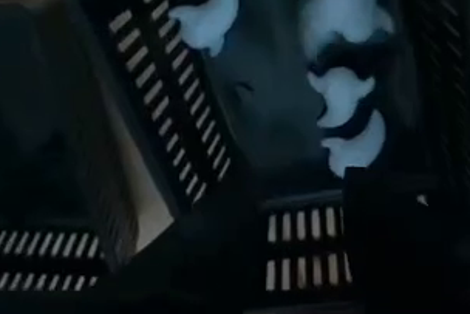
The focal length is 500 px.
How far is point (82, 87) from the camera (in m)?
0.191
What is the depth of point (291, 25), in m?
0.189
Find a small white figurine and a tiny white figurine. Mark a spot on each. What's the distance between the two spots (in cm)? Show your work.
Small white figurine: at (206, 20), depth: about 18.0 cm
Tiny white figurine: at (354, 152), depth: about 19.8 cm
Offset across the image: about 7.5 cm
Depth offset = 19.8 - 18.0 = 1.8 cm
Total distance = sqrt(offset across the image^2 + depth offset^2) = sqrt(7.5^2 + 1.8^2) = 7.7 cm
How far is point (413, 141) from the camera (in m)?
0.207
